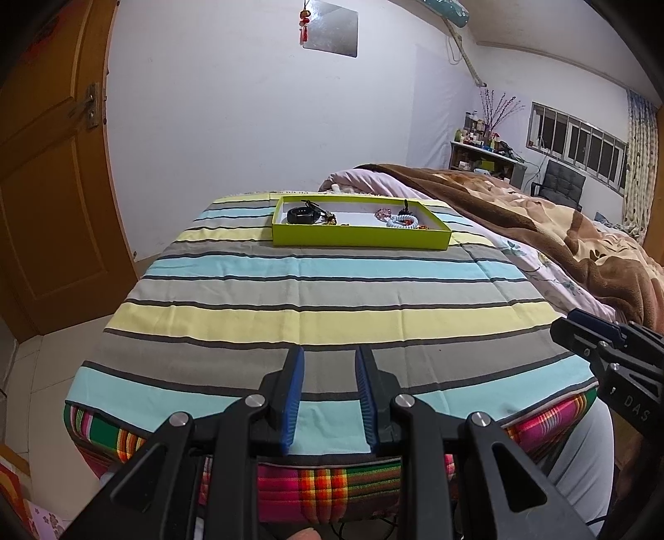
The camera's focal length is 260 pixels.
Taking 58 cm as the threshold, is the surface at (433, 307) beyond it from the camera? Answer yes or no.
no
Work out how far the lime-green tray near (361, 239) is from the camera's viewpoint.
The lime-green tray near (361, 239) sits about 36.1 cm away.
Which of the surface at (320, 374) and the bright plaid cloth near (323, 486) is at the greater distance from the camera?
The farther one is the surface at (320, 374).
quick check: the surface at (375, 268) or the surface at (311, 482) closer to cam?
The surface at (311, 482) is closer.
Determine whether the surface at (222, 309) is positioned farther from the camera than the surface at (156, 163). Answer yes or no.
no
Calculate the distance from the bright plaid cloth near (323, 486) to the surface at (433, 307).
Somewhere around 21.3 cm.
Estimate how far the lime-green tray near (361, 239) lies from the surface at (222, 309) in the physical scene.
It's about 21.4 cm.
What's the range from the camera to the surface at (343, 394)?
Somewhere near 17.7 cm.
